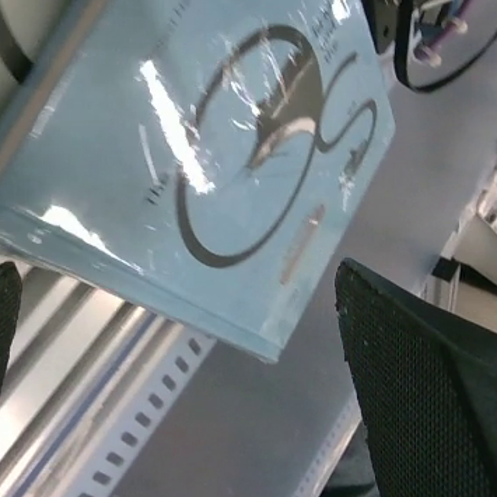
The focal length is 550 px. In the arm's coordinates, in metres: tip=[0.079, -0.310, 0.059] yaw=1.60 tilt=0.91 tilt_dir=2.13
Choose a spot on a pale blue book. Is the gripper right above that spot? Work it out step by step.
Pale blue book: at (182, 157)
Spot straight below the gripper: (115, 240)
Offset right in the image ~ 0.030 m
Offset up in the image ~ 0.016 m
Image right, in the arm's axes = (cos(yaw), sin(yaw)) = (cos(1.60), sin(1.60)) = (-0.029, 1.000)
Image up, in the arm's axes = (-sin(yaw), cos(yaw)) = (-1.000, -0.029)
Move = offset right * image right + offset up * image up = 0.030 * (-0.029, 1.000) + 0.016 * (-1.000, -0.029) = (-0.017, 0.030) m
New position = tip + move = (0.079, -0.310) + (-0.017, 0.030) = (0.062, -0.280) m
Length of the move = sqrt((-0.017)**2 + 0.030**2) = 0.034 m
Lined up (within 0.02 m)? 0.034 >= 0.02, so no
